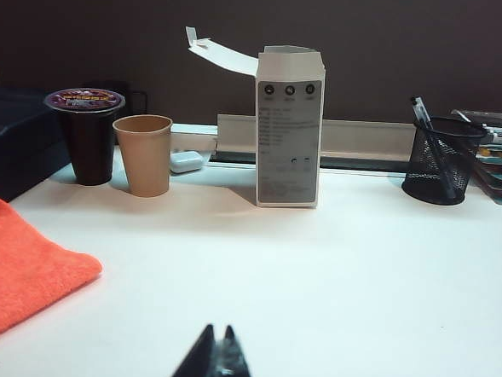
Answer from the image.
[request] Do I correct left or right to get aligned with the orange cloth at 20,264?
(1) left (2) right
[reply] (1) left
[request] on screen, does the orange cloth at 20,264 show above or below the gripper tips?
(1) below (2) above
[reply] (2) above
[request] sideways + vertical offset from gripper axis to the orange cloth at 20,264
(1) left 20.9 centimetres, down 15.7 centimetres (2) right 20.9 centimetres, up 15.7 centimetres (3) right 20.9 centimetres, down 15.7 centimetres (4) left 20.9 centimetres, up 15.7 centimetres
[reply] (1) left 20.9 centimetres, down 15.7 centimetres
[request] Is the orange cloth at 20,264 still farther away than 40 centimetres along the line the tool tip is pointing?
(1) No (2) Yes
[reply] (1) No
